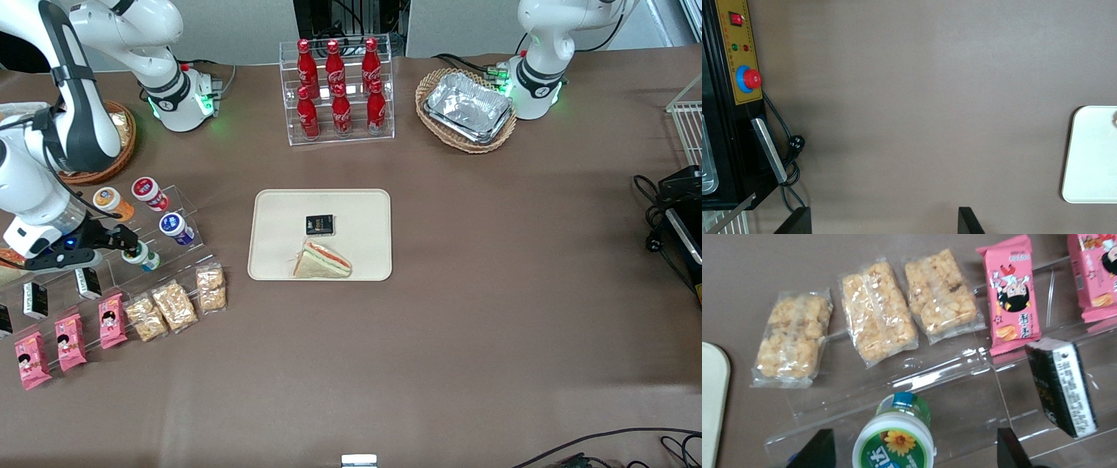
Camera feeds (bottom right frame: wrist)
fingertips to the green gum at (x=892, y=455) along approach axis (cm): 2.6
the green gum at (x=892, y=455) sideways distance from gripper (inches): left: 0.8
